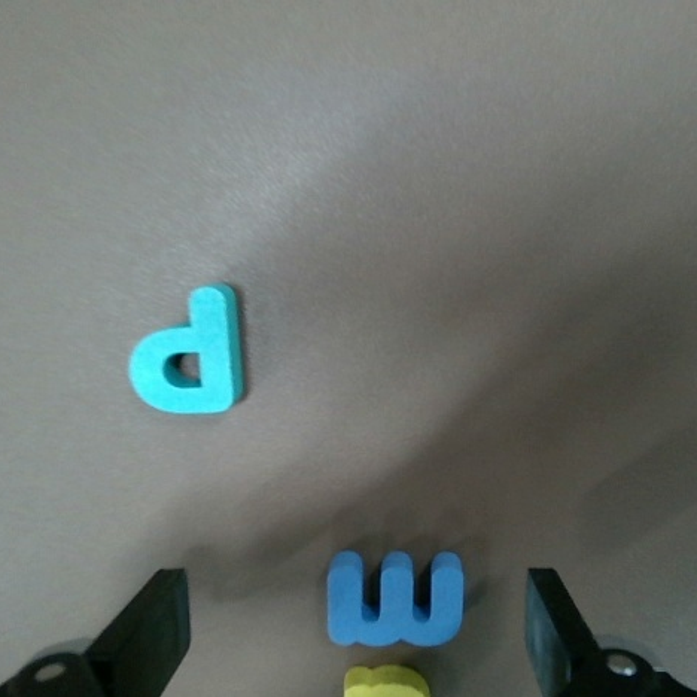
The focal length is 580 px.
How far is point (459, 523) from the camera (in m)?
0.158
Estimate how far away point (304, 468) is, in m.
0.155
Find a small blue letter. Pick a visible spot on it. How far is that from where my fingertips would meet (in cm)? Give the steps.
Where the fingertips would meet: pixel (358, 582), depth ≈ 16.4 cm
Small blue letter: pixel (209, 335), depth ≈ 14.0 cm
Ahead = object depth − fingertip depth = 14.0 − 16.4 = -2.4 cm
Right of the fingertips ≈ -3.5 cm
Down from the fingertips ≈ -6.9 cm
Total distance = √(ahead² + right² + down²) = √((-2.4)² + (-3.5)² + (-6.9)²) = 8.1 cm
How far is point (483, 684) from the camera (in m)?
0.168
